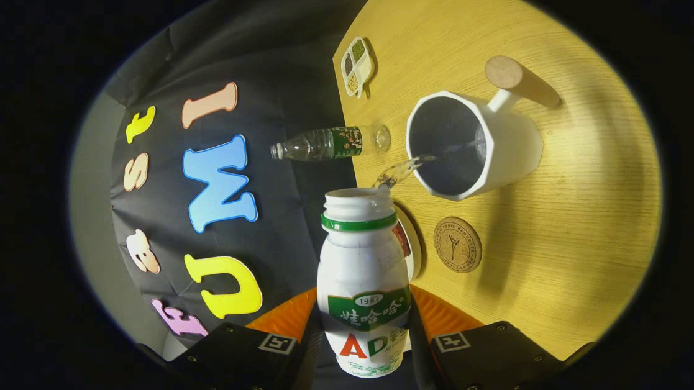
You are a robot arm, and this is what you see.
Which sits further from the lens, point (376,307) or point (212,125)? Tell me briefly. Point (212,125), by depth.
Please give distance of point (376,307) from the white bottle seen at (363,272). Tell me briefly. Roughly 0.9 inches.
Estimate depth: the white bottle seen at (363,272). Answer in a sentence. It's about 3.6 inches away.
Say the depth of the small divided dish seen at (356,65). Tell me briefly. 15.3 inches.
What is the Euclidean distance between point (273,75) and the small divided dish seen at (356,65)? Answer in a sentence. It comes to 19.8 inches.
